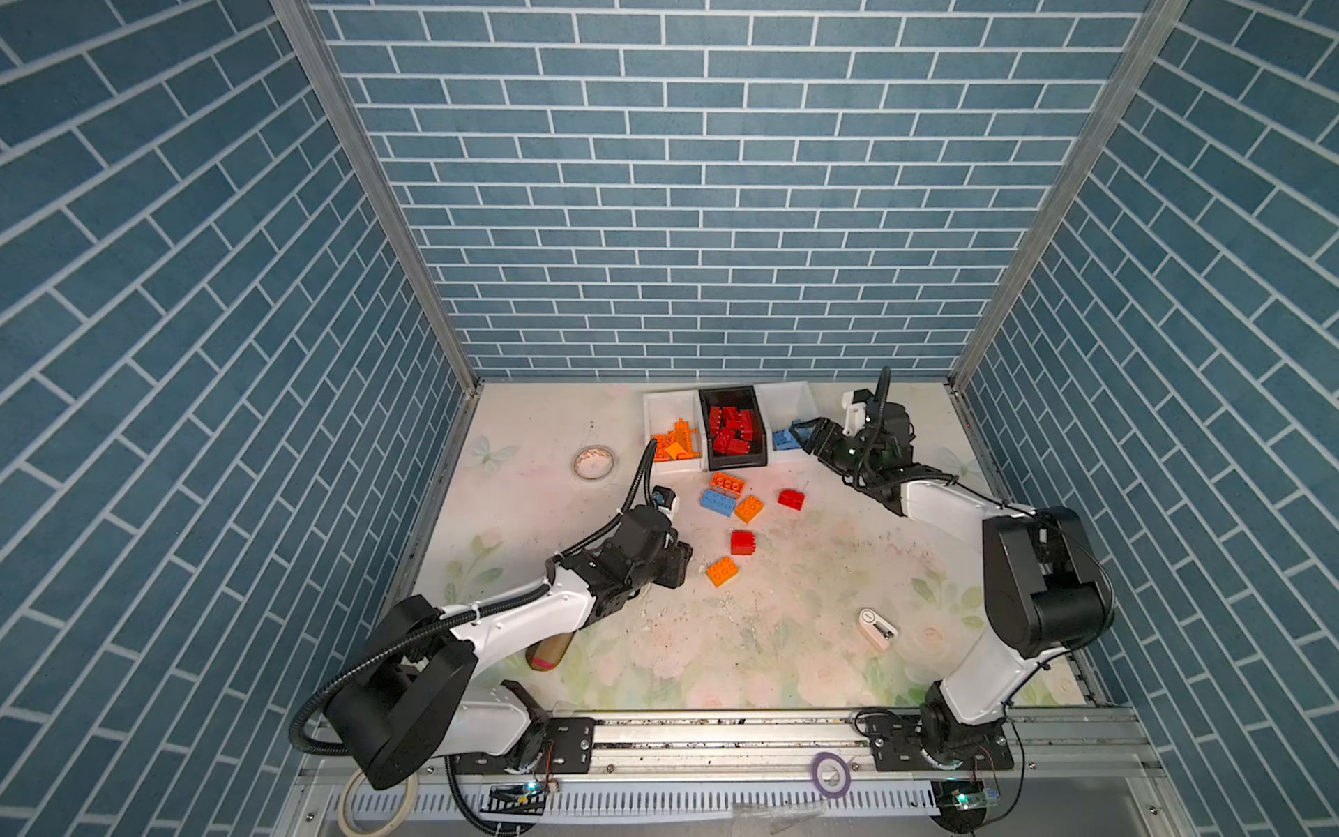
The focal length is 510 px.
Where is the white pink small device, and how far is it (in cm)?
(876, 628), 84.9 cm
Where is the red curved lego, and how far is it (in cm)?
(786, 497), 101.4 cm
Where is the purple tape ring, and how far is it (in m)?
(831, 775), 0.733 m
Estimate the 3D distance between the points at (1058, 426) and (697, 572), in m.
0.71
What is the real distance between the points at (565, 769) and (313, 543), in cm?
49.4
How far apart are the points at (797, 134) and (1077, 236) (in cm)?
52.5
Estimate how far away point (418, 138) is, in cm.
84.8
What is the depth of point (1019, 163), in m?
0.89
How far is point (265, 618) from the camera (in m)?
0.67
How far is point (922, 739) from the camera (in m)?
0.73
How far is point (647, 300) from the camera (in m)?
1.10
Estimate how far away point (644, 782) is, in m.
0.73
